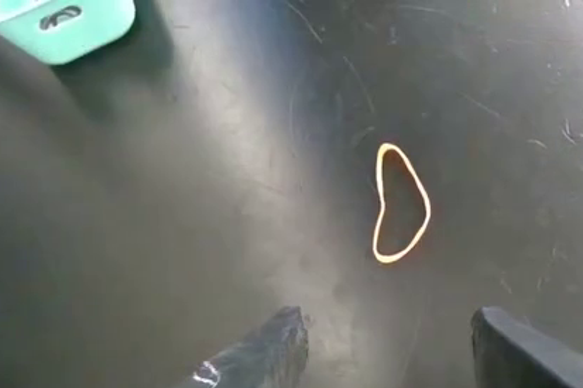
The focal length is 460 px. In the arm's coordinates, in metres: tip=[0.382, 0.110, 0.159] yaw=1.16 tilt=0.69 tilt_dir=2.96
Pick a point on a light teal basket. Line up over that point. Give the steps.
Light teal basket: pixel (58, 28)
Where the gripper would land: (426, 370)
Error right in the picture ≈ -0.249 m
Error up in the picture ≈ 0.238 m
Picture right, in the arm's axes = (cos(yaw), sin(yaw)) = (cos(1.16), sin(1.16)) = (0.399, 0.917)
Picture up, in the arm's axes = (-sin(yaw), cos(yaw)) = (-0.917, 0.399)
Move = error right × picture right + error up × picture up = -0.249 × (0.399, 0.917) + 0.238 × (-0.917, 0.399) = (-0.318, -0.133) m
Goal = tip + move = (0.382, 0.110) + (-0.318, -0.133) = (0.064, -0.023) m
Length of the move = √((-0.318)² + (-0.133)²) = 0.345 m
Lined up already (within 0.02 m)? 0.345 ≥ 0.02, so no
